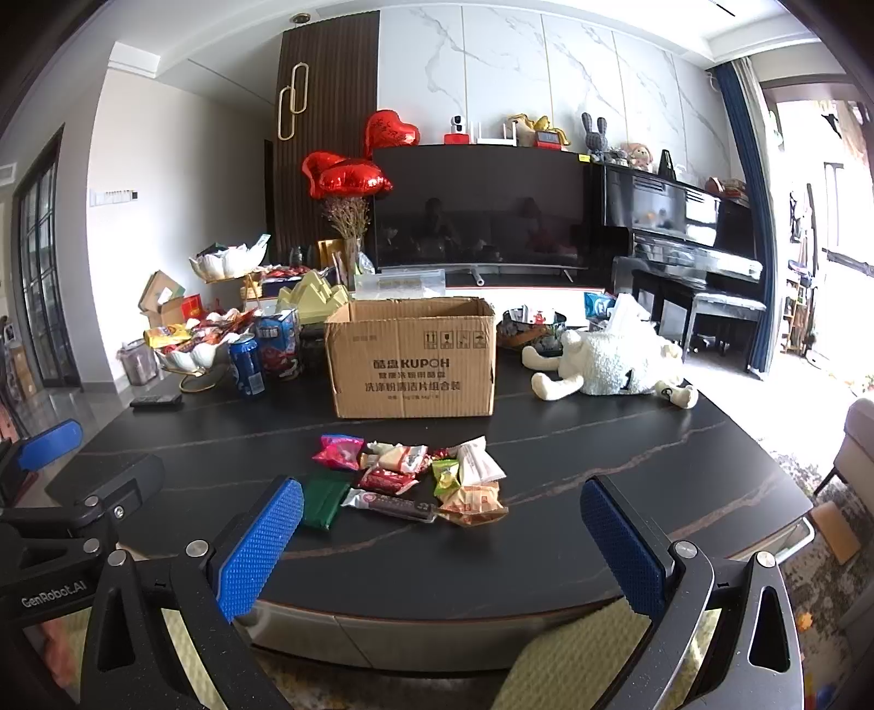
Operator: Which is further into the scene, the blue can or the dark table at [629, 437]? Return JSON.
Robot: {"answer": "blue can"}
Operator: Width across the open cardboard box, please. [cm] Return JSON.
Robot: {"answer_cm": 23.5}
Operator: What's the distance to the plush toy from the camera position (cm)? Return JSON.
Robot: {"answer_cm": 52.2}
